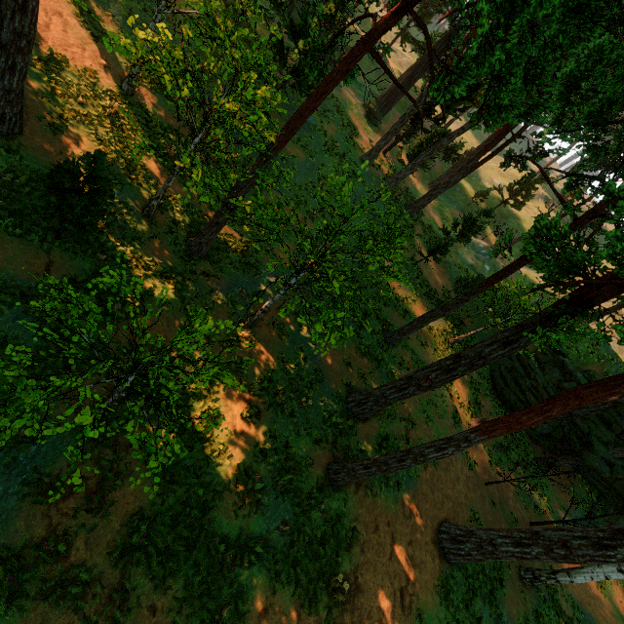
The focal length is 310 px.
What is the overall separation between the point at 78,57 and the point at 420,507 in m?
25.7

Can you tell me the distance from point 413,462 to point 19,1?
1660 cm

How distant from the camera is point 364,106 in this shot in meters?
36.7

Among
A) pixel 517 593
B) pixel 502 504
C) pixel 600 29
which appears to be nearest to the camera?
pixel 600 29

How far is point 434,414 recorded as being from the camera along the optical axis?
17.7 m

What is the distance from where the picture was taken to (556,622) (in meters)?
16.5

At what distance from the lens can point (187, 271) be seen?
1341 cm

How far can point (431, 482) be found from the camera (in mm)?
14969

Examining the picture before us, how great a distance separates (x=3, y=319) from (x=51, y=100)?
390 inches

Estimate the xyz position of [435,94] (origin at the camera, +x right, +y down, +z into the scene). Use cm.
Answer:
(311, -549, 786)

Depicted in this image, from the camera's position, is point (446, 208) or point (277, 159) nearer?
point (277, 159)

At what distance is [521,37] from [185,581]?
18.0 meters

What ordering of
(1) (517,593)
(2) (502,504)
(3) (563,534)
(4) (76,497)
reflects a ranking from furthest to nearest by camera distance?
(2) (502,504) > (1) (517,593) > (3) (563,534) > (4) (76,497)

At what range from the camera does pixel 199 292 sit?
1312 centimetres

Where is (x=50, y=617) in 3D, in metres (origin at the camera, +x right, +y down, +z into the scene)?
(-5.22, 6.09, 6.22)

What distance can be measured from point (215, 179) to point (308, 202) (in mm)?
13589

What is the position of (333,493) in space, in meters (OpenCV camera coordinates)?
(0.82, 6.82, 11.70)

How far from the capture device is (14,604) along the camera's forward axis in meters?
5.98

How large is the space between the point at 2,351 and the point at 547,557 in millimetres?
18180

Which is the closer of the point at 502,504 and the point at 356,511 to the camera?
the point at 356,511

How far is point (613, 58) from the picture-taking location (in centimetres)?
843

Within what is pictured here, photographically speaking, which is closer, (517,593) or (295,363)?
(295,363)

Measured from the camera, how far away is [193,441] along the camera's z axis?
962 centimetres
